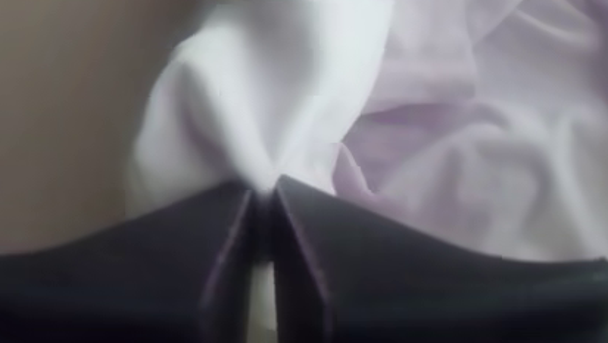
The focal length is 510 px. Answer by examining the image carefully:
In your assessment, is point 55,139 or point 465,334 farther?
point 55,139

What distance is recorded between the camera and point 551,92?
27.6 cm

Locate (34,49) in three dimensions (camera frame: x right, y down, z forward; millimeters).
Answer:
(-198, -82, 326)

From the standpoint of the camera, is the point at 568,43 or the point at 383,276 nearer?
the point at 383,276

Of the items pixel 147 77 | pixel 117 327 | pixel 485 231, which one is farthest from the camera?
pixel 147 77

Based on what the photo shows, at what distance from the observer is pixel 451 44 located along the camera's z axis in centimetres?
28.2

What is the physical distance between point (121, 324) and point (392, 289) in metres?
0.025

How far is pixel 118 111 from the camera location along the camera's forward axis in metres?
0.311

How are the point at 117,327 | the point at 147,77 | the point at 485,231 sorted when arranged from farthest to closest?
the point at 147,77, the point at 485,231, the point at 117,327

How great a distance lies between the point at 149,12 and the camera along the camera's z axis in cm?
31.6

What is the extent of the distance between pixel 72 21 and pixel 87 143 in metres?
0.093

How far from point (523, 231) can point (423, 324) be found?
257mm

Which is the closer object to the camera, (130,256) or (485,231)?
(130,256)

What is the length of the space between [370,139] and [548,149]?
10.7 centimetres

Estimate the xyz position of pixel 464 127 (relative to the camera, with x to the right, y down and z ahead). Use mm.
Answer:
(92, -23, 281)

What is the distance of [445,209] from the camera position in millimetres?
278

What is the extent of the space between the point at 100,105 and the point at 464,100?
0.751 feet

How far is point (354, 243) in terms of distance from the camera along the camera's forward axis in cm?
6.5

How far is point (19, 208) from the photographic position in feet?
1.026

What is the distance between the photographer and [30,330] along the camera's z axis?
3.9cm

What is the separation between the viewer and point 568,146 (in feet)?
0.891

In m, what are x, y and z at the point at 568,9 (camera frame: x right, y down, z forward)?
(0.171, -0.094, 0.279)

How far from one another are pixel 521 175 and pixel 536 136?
0.082ft
